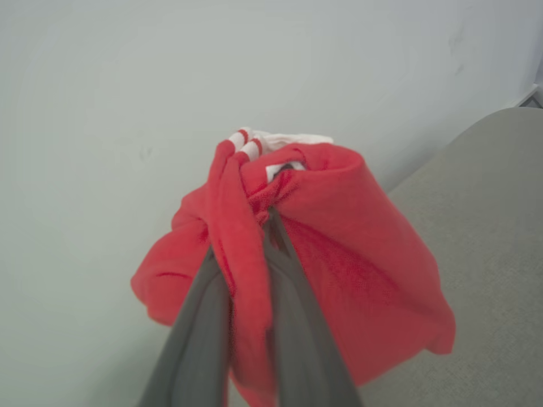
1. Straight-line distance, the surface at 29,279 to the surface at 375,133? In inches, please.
Best guess: 26.5 inches.
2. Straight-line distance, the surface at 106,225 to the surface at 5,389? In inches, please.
Best guess: 17.6 inches.
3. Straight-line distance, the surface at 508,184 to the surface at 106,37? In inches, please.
Best guess: 26.1 inches.
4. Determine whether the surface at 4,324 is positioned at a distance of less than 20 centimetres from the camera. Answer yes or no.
No
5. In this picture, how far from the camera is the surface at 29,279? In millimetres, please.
414 millimetres from the camera.
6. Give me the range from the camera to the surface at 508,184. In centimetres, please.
Roughly 48.7 centimetres.
